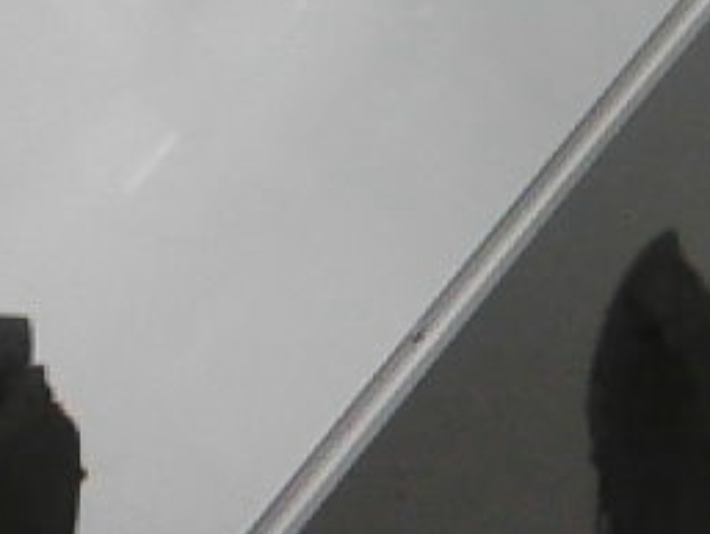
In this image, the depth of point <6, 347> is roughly 11 cm.
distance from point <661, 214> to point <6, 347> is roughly 114 cm
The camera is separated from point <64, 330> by 38 cm.
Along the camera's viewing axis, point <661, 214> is 121 cm out.
